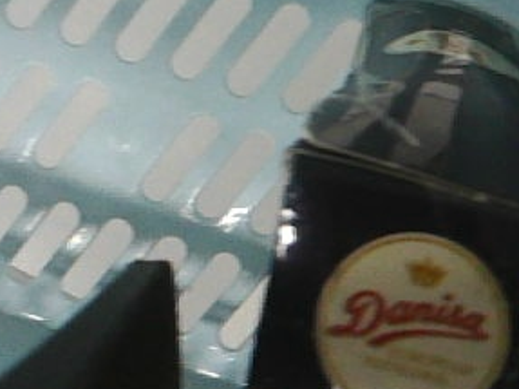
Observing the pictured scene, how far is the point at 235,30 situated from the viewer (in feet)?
0.91

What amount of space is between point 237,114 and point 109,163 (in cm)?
4.7

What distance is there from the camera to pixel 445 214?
103mm

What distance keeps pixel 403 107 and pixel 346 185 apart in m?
0.03

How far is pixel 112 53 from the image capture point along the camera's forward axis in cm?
28.9

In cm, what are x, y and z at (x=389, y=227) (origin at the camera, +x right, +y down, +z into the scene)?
(1.5, 0.4, 10.5)

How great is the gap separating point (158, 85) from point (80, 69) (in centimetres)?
2.5

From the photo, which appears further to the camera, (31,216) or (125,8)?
(31,216)

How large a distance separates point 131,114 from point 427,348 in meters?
0.20

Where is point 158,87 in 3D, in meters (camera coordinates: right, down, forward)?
(-0.032, -0.034, 0.290)

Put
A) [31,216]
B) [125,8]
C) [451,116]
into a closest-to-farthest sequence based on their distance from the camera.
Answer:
[451,116]
[125,8]
[31,216]

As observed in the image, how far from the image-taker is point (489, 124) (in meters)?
0.12

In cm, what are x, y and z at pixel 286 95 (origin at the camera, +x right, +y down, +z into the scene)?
(0.8, -3.1, 28.1)

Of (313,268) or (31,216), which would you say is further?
(31,216)

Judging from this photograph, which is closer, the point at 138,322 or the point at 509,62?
the point at 138,322

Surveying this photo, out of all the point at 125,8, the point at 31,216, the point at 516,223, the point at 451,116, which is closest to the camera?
the point at 516,223

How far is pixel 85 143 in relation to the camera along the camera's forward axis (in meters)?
0.30

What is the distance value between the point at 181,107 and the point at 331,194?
19.0cm

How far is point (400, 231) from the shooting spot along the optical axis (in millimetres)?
105

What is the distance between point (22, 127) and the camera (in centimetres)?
30.6

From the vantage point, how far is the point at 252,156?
0.961 feet

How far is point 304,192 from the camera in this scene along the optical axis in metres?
0.11

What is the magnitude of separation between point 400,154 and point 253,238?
0.637 ft
